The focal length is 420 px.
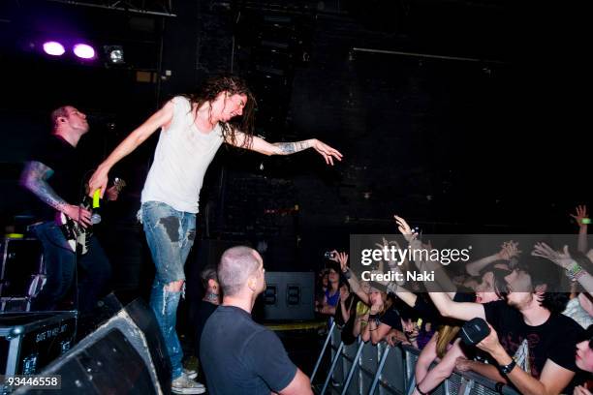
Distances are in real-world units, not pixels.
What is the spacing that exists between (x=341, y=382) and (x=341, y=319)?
674 millimetres

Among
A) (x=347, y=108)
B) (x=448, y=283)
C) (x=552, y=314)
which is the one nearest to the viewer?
(x=552, y=314)

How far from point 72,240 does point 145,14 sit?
4.21 meters

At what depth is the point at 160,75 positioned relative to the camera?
6.15 m

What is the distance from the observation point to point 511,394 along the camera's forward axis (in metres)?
2.18

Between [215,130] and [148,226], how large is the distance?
67 cm

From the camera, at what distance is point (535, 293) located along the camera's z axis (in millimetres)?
2629

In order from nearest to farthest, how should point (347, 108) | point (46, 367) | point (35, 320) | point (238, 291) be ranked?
1. point (46, 367)
2. point (35, 320)
3. point (238, 291)
4. point (347, 108)

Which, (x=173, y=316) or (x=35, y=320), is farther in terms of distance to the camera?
(x=173, y=316)

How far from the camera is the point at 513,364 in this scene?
2.16 meters

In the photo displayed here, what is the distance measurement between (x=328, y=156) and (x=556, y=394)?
1.81 m

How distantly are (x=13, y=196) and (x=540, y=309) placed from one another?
19.8 ft

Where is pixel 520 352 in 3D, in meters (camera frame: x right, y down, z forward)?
(1.37, 0.95, 2.59)

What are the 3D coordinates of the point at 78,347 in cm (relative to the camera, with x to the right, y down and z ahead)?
(-68, 47, 133)

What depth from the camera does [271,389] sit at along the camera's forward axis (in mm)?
1890

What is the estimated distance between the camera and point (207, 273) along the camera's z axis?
11.8 ft

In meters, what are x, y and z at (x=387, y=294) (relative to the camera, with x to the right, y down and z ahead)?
(0.91, 0.98, 4.25)

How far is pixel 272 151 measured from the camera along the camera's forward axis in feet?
8.98

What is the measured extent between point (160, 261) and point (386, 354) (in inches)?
89.1

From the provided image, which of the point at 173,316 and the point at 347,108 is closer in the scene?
the point at 173,316

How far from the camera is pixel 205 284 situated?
3617 mm

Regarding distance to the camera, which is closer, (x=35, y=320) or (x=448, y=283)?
(x=35, y=320)

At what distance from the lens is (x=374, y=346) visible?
3.92m
